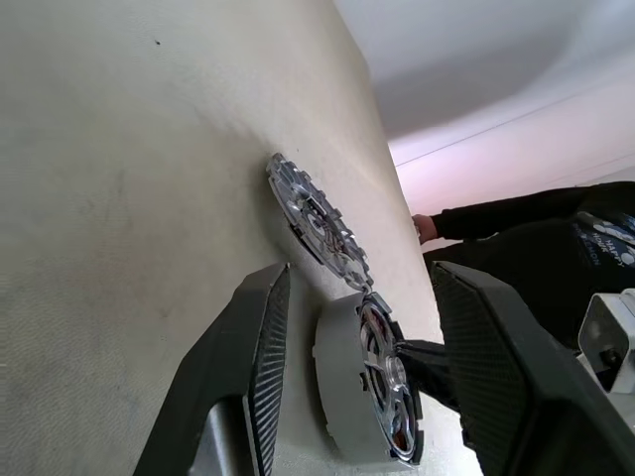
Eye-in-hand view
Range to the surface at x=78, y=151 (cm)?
About 11.3 cm.
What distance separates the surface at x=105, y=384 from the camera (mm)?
About 97 mm.
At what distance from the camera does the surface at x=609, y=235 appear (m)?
About 0.836 m.
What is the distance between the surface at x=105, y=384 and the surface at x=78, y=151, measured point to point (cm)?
About 6.7 cm.
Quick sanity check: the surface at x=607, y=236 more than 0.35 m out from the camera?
Yes.
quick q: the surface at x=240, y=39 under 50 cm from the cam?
Yes.
